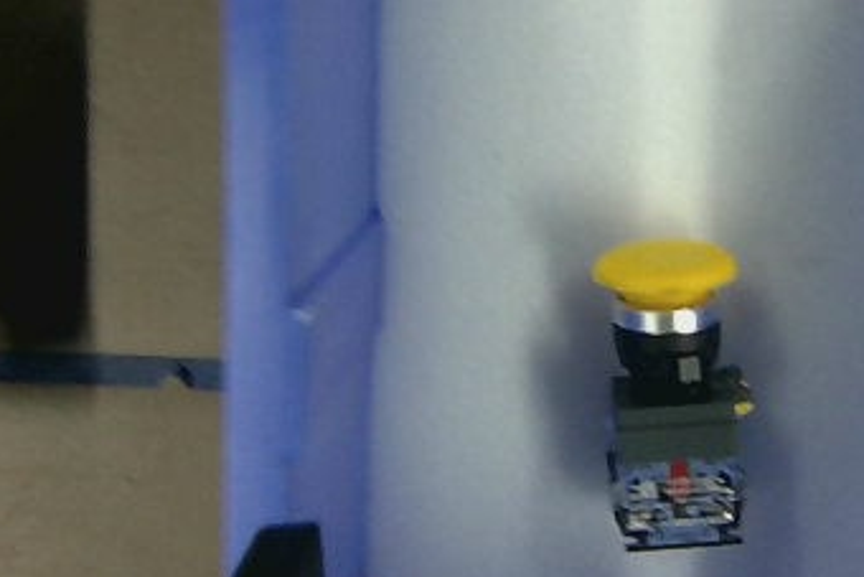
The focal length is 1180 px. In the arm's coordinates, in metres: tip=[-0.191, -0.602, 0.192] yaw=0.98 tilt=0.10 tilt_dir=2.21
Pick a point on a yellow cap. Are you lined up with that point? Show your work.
Yellow cap: pixel (672, 273)
Where the gripper would land: (615, 325)
Gap right in the image ≈ 0.016 m
Gap up in the image ≈ 0.014 m
Image right, in the arm's axes = (cos(yaw), sin(yaw)) = (cos(0.98), sin(0.98)) = (0.557, 0.830)
Image up, in the arm's axes = (-sin(yaw), cos(yaw)) = (-0.830, 0.557)
Move = gap right × image right + gap up × image up = 0.016 × (0.557, 0.830) + 0.014 × (-0.830, 0.557) = (-0.003, 0.021) m
New position = tip + move = (-0.191, -0.602) + (-0.003, 0.021) = (-0.194, -0.581) m
Distance to move = √((-0.003)² + 0.021²) = 0.021 m
Lined up (within 0.02 m)? 0.021 ≥ 0.02, so no
